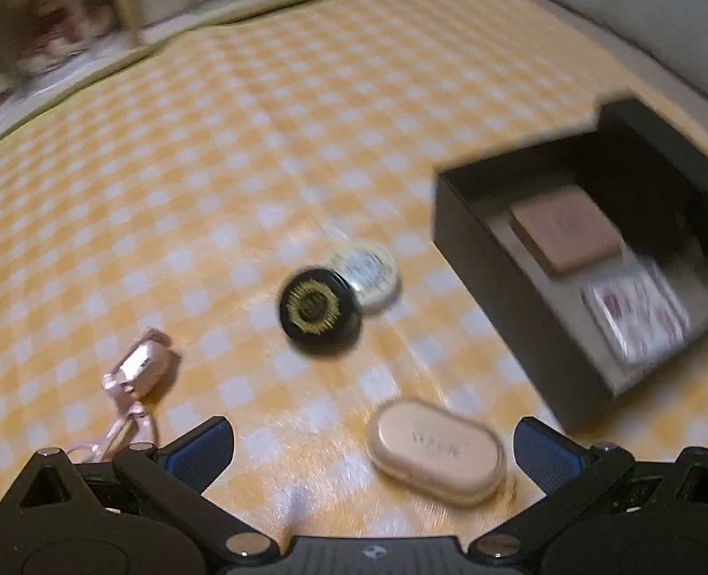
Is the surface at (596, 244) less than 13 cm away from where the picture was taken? no
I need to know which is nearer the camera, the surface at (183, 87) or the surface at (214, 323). the surface at (214, 323)
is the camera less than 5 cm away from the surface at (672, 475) no
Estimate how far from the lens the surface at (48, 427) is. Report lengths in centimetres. 22.9 cm
